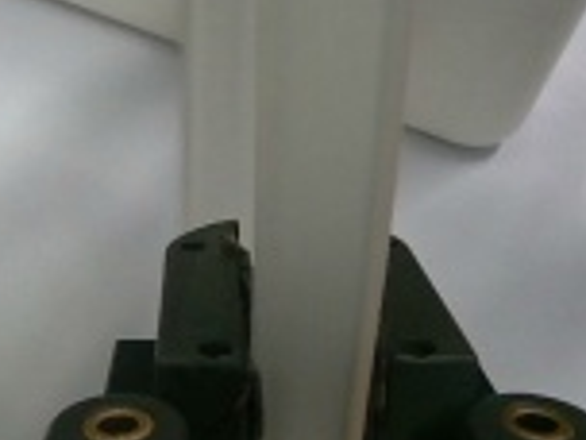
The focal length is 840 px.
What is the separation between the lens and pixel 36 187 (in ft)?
0.84

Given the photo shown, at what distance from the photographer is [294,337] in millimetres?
75

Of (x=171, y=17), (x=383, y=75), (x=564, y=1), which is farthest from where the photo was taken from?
(x=171, y=17)

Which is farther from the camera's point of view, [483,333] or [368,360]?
[483,333]

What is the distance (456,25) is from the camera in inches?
10.34

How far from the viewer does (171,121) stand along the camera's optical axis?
28.9 centimetres

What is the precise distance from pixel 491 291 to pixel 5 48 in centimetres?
18.9

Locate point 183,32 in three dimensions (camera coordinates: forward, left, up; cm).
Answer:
(28.9, 3.8, 6.4)

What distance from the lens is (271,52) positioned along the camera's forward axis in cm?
6.3

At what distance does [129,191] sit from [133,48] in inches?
2.88

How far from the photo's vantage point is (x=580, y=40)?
1.181 feet

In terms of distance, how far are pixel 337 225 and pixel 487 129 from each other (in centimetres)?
22.8

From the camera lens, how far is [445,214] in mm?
278

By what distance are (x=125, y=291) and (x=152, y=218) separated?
30 mm

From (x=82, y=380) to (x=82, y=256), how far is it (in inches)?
1.66

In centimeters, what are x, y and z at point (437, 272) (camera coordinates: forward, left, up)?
(26.0, -4.3, -1.6)

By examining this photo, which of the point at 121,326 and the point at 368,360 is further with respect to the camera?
the point at 121,326

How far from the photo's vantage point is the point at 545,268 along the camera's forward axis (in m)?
0.27

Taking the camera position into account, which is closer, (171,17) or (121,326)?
(121,326)

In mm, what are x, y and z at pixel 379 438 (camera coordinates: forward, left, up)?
(80, -8, -21)

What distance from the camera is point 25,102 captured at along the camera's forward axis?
0.28 meters

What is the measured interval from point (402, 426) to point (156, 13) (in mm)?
250

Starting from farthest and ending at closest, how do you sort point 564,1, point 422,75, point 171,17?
1. point 171,17
2. point 422,75
3. point 564,1
